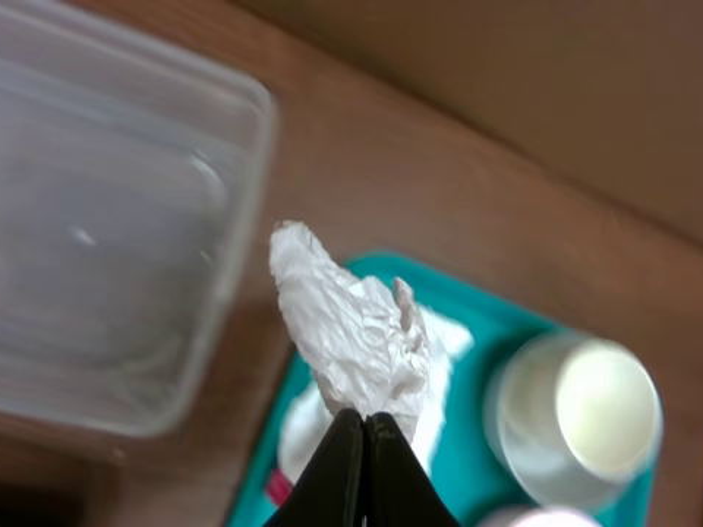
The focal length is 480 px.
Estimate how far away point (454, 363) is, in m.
0.365
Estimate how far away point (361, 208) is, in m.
0.366
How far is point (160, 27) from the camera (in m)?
0.345
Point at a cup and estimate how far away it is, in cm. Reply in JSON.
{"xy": [574, 419], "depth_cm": 28.6}
